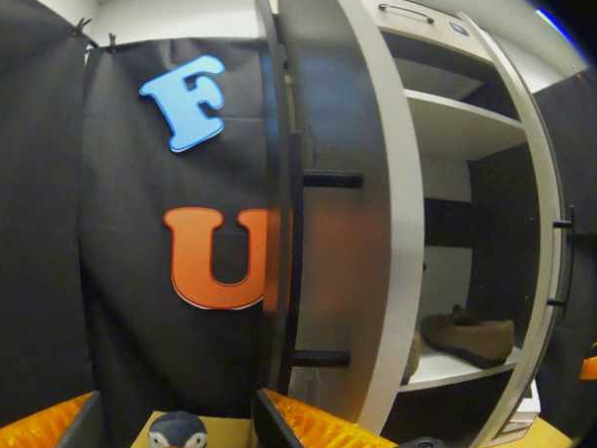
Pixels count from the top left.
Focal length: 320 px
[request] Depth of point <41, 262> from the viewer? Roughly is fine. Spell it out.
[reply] sixty centimetres
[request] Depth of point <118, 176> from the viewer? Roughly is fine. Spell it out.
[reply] eighty-five centimetres
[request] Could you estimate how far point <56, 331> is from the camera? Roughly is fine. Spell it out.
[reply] sixty-two centimetres
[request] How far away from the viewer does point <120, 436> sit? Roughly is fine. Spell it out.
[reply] seventy-nine centimetres
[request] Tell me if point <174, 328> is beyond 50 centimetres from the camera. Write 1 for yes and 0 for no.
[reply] 1
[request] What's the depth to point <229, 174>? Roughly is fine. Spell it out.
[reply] ninety-six centimetres
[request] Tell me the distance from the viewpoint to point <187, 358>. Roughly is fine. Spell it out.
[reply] eighty-nine centimetres
